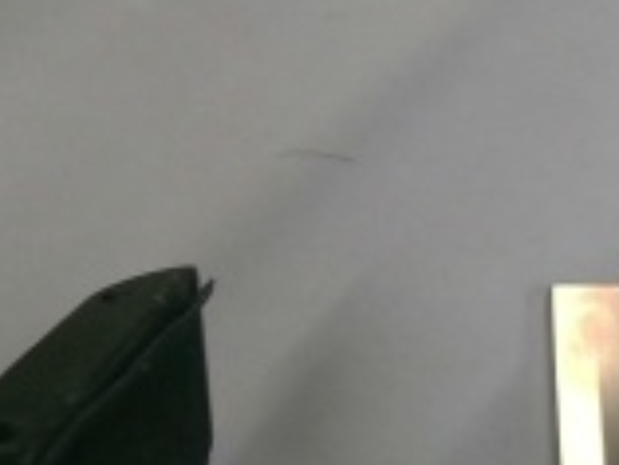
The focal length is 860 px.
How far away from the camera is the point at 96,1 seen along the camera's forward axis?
15.7 cm

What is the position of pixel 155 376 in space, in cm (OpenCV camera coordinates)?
(-1.4, 1.3, 8.2)

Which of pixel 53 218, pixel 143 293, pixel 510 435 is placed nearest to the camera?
pixel 143 293

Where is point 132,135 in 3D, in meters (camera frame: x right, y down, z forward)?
(-0.028, -0.015, 0.144)

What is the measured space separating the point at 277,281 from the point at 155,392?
0.050 m

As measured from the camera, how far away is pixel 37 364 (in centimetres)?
7.6

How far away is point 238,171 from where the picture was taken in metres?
0.139

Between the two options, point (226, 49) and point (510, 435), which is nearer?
point (510, 435)

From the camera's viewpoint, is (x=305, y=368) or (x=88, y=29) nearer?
(x=305, y=368)

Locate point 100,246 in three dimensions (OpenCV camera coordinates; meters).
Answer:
(-0.031, 0.002, 0.136)

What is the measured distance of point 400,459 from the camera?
117mm

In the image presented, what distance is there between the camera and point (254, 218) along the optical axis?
0.135m

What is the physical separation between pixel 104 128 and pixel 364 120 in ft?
0.137

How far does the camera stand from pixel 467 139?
0.450ft

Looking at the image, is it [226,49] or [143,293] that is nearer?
[143,293]

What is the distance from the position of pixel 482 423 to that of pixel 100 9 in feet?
0.315

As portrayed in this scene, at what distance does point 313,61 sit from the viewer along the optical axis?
0.147m

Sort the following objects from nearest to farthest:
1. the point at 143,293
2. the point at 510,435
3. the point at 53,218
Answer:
the point at 143,293, the point at 510,435, the point at 53,218

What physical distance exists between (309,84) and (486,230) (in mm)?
39

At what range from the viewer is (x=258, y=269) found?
0.132 metres

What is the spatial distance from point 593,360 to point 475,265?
0.075 ft

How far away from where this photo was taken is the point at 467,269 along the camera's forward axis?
12.8 cm

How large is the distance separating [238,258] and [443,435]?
4.1 cm
